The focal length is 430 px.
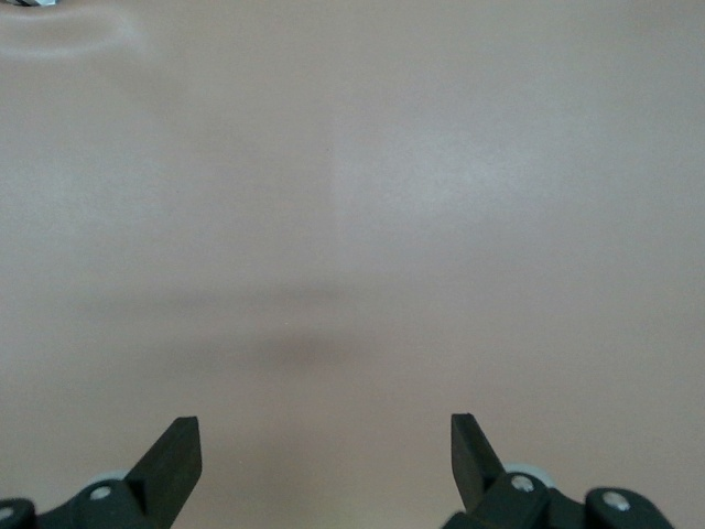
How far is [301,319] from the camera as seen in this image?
2.225 feet

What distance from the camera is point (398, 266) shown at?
657 mm

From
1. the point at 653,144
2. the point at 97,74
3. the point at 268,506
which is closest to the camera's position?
the point at 653,144

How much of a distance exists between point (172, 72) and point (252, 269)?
0.33 m

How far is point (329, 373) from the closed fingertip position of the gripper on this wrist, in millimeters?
533

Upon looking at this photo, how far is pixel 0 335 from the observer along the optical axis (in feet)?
2.37

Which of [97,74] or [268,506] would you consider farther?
[268,506]

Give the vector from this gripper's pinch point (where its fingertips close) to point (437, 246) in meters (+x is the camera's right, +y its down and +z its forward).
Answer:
(0.136, -0.090, 0.485)

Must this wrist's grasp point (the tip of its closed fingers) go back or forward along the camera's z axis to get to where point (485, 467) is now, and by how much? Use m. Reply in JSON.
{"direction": "back", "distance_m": 0.048}

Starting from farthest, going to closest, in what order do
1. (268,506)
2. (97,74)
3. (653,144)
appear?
(268,506)
(97,74)
(653,144)

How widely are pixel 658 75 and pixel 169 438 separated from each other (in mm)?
749

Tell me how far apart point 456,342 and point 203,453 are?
0.46m

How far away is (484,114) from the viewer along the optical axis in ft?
2.04

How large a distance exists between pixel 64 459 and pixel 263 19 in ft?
2.64

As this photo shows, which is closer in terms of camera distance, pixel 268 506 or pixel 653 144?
pixel 653 144

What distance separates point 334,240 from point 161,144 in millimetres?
311

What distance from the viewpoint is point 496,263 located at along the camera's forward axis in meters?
0.65

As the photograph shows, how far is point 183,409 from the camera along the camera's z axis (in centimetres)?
71.0

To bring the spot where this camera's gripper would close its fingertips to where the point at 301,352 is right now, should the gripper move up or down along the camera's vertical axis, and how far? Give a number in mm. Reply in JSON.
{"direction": "down", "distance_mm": 78}

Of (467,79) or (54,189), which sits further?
(54,189)

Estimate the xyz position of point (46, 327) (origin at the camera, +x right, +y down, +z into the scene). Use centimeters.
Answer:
(-52.2, 10.4, 71.4)

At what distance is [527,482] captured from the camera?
0.10 metres

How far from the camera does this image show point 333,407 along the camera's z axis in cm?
68.9

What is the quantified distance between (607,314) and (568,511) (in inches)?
24.88

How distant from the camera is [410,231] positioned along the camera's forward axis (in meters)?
0.65

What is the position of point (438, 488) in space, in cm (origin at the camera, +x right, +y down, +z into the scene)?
(13.6, 36.3, 69.1)

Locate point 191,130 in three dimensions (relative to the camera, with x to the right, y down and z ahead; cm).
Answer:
(-25.5, -21.1, 66.0)
